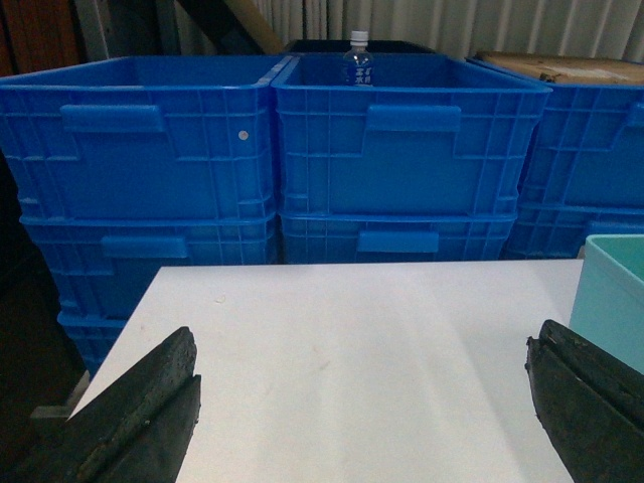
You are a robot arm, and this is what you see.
**Give the 3D distance separating the point at x=380, y=174 and the blue box at pixel x=614, y=292. Report lengths in metres. Tell me briefly.**
Looks like 0.272 meters.

**What distance is the blue box at pixel x=614, y=292 from the camera at (metres)? Tell me briefly.**
Roughly 0.328 meters from the viewpoint.

**Work out whether the point at x=418, y=308 or the point at x=118, y=260 is the more distant one. Tell me briefly.**
That's the point at x=118, y=260.

**Report the depth value at the point at x=216, y=343. Report lengths in metres. Tell me briefly.**
0.404 meters from the camera.

**What's the distance from my viewpoint to the point at x=380, y=174 (metres)? Tell me briefly.**
The camera is 0.498 meters from the point at x=380, y=174.

**From where this photo was taken, how far away is the point at x=312, y=205 (metres)? Tell me briefly.**
0.520 meters or so.

**Who is nearer to the camera, the point at x=312, y=243 or the point at x=342, y=27? Tell me briefly.**
It looks like the point at x=312, y=243 is nearer.

